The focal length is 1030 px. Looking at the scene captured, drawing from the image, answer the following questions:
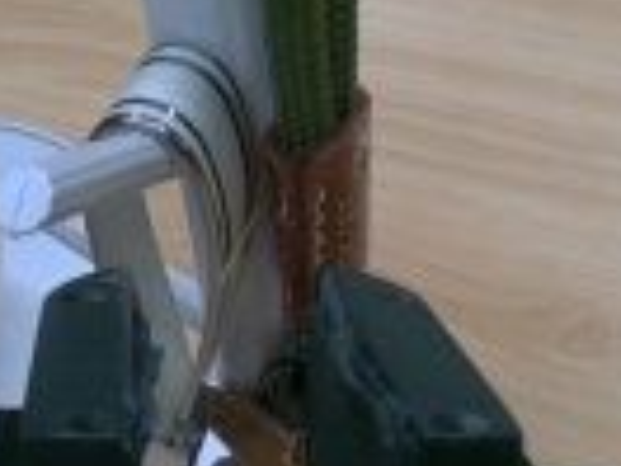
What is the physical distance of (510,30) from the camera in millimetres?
386

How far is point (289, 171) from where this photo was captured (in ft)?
0.458

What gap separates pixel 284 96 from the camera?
135mm

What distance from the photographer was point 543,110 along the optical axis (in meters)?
0.355

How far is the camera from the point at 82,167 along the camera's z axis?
95 millimetres

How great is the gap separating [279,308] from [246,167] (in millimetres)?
33

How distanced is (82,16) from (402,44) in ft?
0.429

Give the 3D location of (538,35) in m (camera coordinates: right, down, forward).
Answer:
(0.078, -0.069, 0.383)

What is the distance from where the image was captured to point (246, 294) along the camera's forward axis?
0.540 feet

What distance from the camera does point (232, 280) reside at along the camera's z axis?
159 millimetres

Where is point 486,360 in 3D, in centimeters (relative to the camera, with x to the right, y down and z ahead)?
(4.6, 3.5, 28.5)

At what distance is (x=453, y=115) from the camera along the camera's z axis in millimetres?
356

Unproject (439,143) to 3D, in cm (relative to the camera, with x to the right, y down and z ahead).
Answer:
(4.0, -2.9, 34.7)

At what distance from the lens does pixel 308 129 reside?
0.138m

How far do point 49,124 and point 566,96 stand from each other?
178mm

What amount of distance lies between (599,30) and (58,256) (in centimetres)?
20.6
